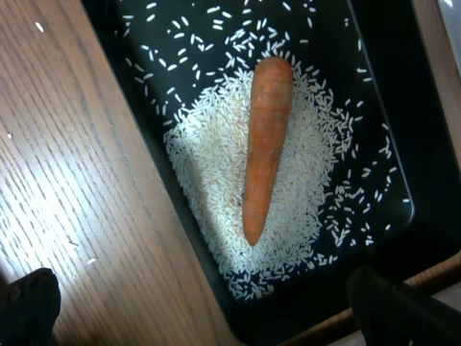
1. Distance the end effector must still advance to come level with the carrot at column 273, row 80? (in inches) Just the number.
5.3
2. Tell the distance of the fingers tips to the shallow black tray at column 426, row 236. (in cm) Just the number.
23.0
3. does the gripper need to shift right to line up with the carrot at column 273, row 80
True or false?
True.
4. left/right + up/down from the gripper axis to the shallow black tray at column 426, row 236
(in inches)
7.0 to the right / 3.1 down
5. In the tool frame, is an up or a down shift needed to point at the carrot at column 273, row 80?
up
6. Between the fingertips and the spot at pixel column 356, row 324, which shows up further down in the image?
The spot at pixel column 356, row 324.
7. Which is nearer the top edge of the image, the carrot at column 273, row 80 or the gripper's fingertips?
The carrot at column 273, row 80.
